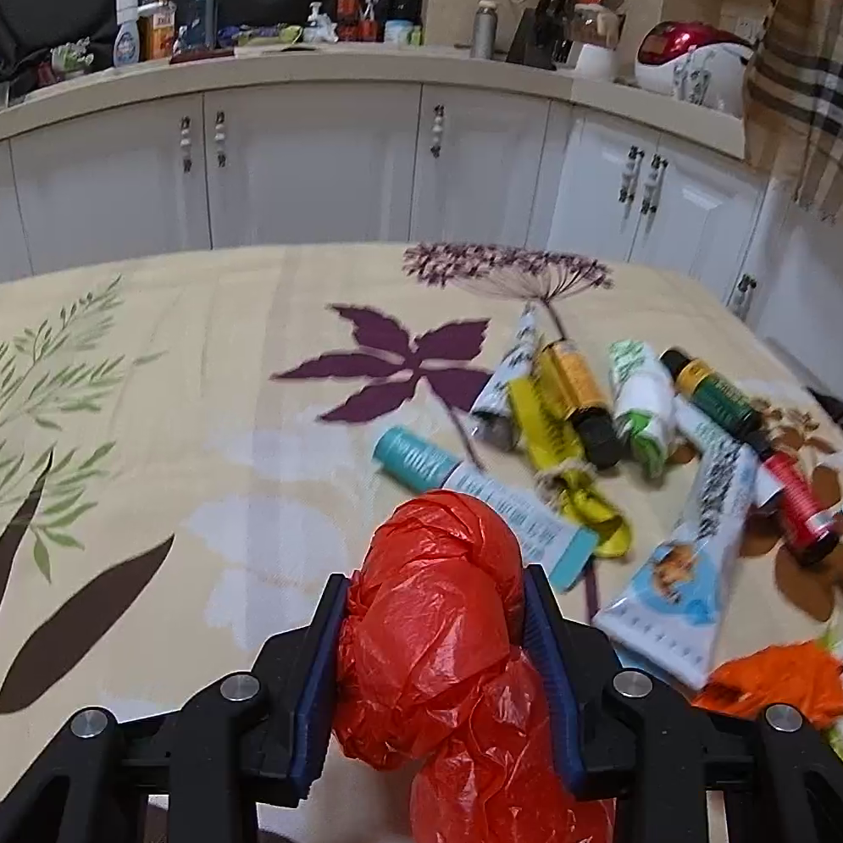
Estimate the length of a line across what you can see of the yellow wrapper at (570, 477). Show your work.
True span ~ 8.3 cm
Opposite edges: (513, 380), (617, 557)
Span in pixels = sqrt((617 - 513)**2 + (557 - 380)**2) = 205 px
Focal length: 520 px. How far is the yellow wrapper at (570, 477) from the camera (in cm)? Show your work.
Distance from the camera = focal length * true span / span in pixels = 520 * 8.3 / 205 = 21.1 cm
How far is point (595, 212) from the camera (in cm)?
98.3
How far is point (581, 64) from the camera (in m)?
1.003
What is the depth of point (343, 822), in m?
0.112
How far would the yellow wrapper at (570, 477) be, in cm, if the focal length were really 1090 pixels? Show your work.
Distance from the camera = focal length * true span / span in pixels = 1090 * 8.3 / 205 = 44.1 cm
